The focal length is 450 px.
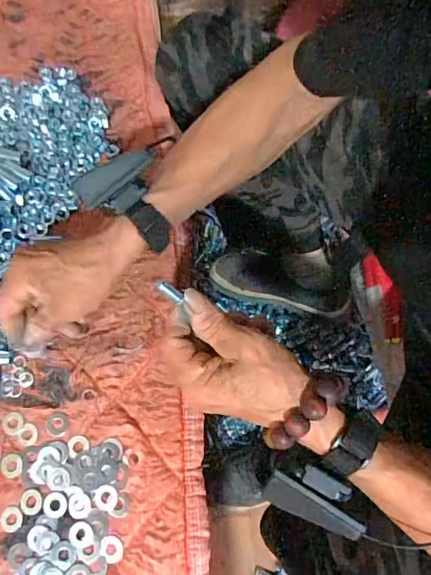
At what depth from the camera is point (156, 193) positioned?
386mm

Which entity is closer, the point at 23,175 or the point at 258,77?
the point at 258,77

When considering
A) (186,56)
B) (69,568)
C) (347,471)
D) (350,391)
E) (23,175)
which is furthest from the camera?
(350,391)

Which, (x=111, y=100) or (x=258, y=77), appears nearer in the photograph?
(x=258, y=77)

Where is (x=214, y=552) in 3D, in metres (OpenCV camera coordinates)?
(-0.003, 0.482, 0.778)

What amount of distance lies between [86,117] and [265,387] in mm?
393

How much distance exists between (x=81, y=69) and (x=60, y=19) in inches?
3.60

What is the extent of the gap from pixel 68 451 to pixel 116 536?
0.288 feet

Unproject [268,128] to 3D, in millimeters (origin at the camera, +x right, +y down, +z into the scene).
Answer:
(44, -135, 402)

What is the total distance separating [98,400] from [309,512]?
0.704 ft

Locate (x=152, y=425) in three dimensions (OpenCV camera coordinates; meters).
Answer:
(-0.061, 0.133, 0.412)

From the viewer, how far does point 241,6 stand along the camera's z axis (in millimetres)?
1277

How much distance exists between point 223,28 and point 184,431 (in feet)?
1.520

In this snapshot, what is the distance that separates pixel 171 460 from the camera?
0.401 m

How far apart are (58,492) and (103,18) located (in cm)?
58.6

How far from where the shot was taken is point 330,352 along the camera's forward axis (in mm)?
826

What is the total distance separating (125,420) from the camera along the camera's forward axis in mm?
413

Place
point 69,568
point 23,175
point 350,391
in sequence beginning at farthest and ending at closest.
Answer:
point 350,391 → point 23,175 → point 69,568

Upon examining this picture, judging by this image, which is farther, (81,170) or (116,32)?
(116,32)

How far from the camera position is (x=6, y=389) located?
1.377 ft

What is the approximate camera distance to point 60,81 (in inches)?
22.07

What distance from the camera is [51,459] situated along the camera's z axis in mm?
398

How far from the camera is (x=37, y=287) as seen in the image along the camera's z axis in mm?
368
